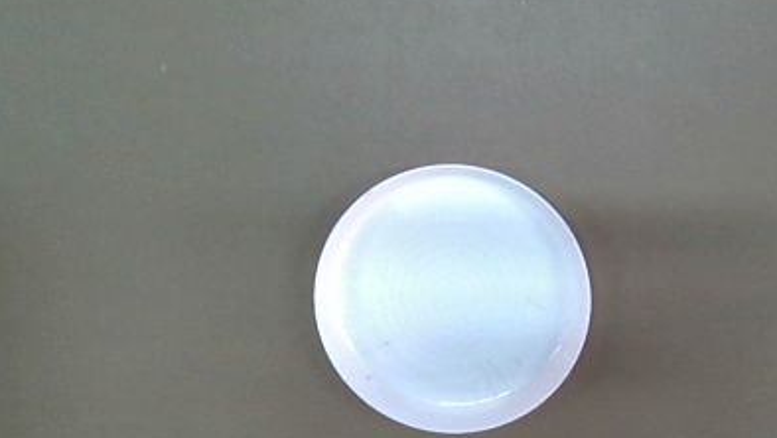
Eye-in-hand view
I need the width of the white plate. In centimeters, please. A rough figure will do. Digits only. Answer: 19
